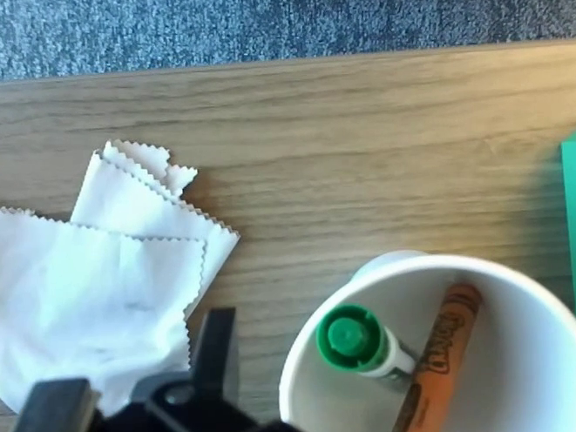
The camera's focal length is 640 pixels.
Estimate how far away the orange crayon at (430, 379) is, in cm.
20.8
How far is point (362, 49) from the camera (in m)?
0.983
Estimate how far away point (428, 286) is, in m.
0.259
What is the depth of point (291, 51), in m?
0.991
